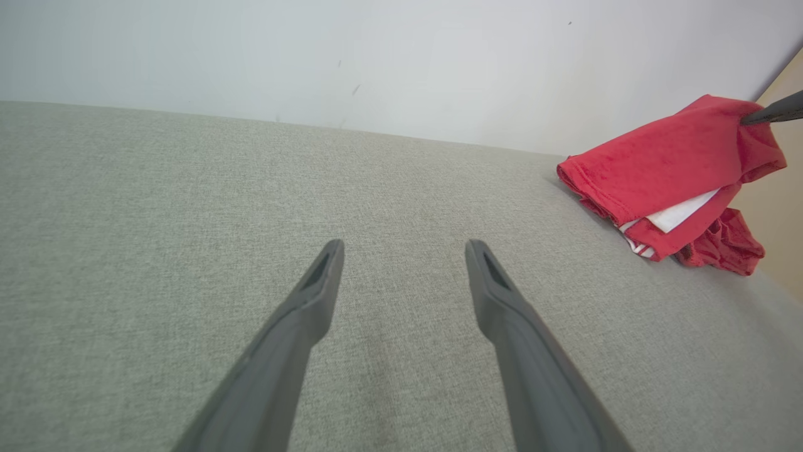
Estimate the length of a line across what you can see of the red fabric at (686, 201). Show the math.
Actual span ≈ 18.1 cm
Opposite edges: (651, 123), (716, 266)
Apparent span = √((716 − 651)² + (266 − 123)²) = 157 px
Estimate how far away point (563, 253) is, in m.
0.260
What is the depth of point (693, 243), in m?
0.313
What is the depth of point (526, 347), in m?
0.065
